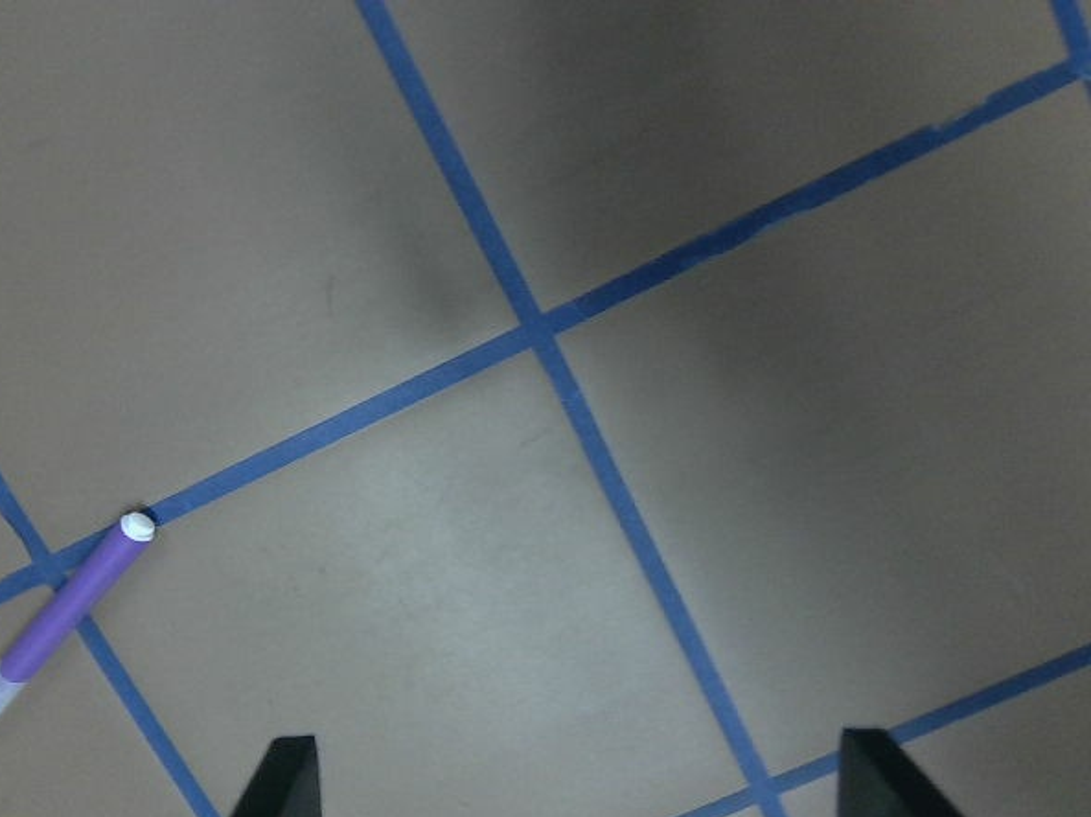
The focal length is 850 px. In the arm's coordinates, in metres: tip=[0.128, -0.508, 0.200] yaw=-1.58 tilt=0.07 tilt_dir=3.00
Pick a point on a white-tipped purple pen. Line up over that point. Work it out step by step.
White-tipped purple pen: at (127, 538)
Spot straight below the gripper: (543, 491)
Error right in the picture ≈ -0.176 m
Error up in the picture ≈ -0.015 m
Picture right, in the arm's axes = (cos(yaw), sin(yaw)) = (cos(-1.58), sin(-1.58)) = (-0.009, -1.000)
Picture up, in the arm's axes = (-sin(yaw), cos(yaw)) = (1.000, -0.009)
Move = error right × picture right + error up × picture up = -0.176 × (-0.009, -1.000) + (-0.015) × (1.000, -0.009) = (-0.013, 0.176) m
New position = tip + move = (0.128, -0.508) + (-0.013, 0.176) = (0.115, -0.332) m
Distance to move = √((-0.013)² + 0.176²) = 0.176 m
Lined up already (within 0.02 m)? 0.176 ≥ 0.02, so no
